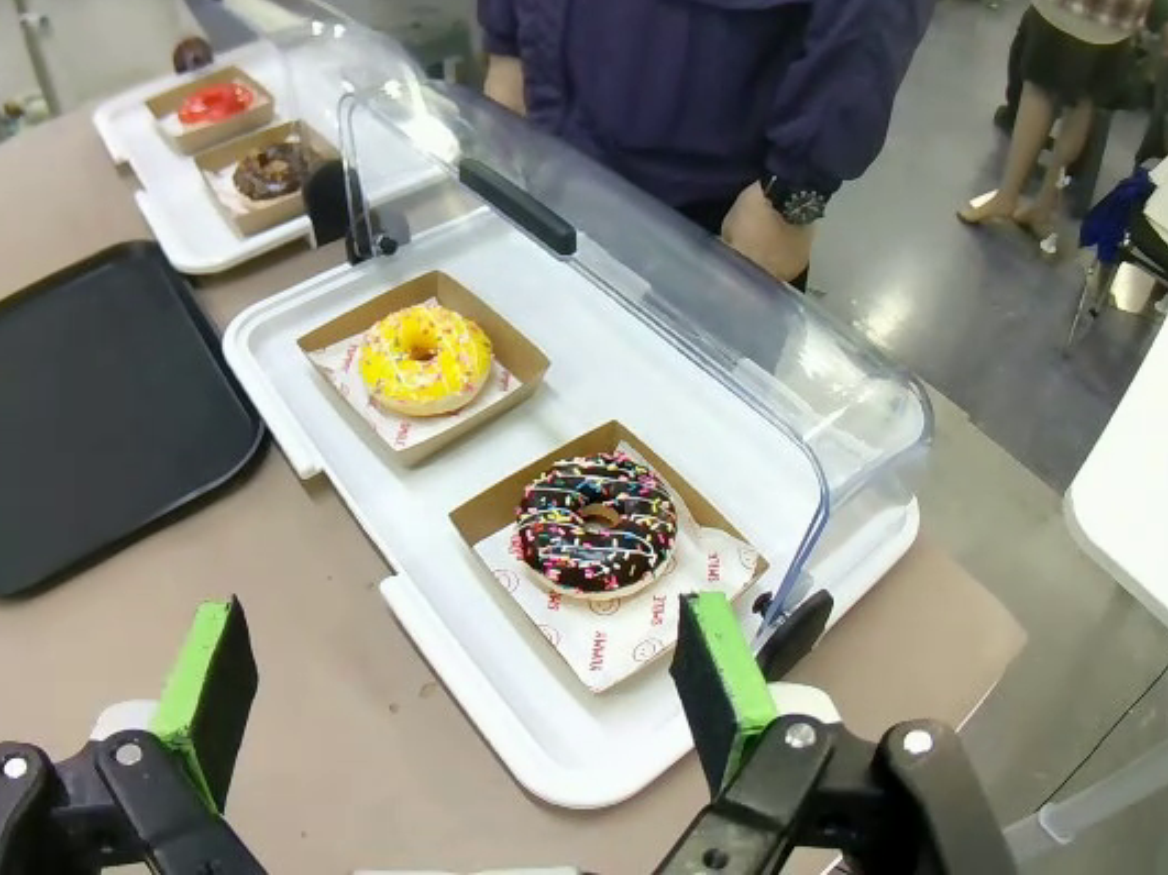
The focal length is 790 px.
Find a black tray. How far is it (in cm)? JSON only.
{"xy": [89, 407], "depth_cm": 57.2}
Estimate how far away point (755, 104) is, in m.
0.704
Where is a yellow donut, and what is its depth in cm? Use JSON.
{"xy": [427, 357], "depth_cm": 56.7}
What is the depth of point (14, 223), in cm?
77.0
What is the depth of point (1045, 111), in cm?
176.6
